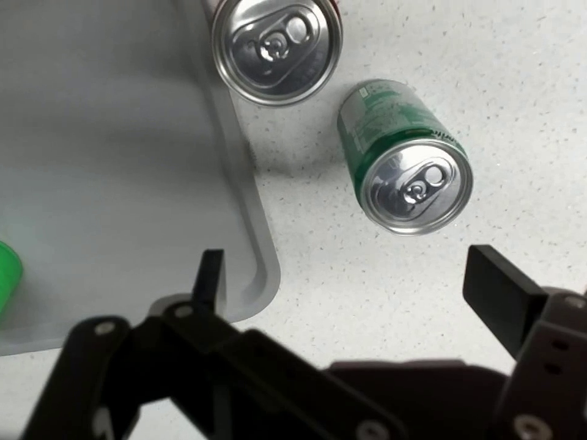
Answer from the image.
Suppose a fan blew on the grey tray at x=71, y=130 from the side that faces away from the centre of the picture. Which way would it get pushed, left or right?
right
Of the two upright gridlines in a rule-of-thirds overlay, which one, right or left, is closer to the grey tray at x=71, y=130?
left
